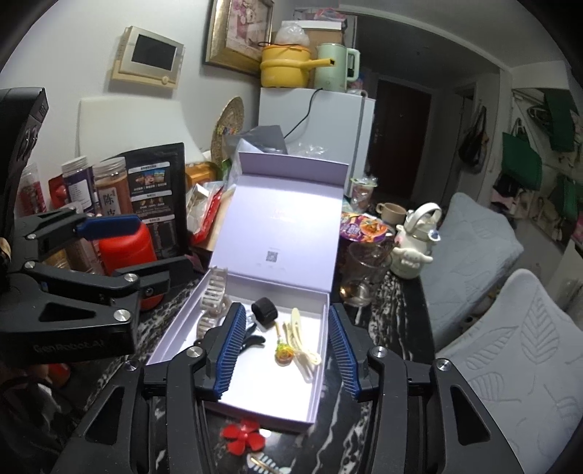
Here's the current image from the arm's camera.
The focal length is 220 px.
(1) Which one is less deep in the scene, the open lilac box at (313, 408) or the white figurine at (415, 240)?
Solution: The open lilac box.
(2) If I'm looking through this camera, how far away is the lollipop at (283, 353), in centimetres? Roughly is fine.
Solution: Around 30 centimetres.
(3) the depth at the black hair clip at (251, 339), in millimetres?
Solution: Around 323 millimetres.
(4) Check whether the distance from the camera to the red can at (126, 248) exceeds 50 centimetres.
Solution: No.
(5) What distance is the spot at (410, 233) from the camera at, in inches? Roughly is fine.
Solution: Around 18 inches.
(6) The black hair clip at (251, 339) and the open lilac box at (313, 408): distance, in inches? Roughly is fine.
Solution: Around 6 inches.
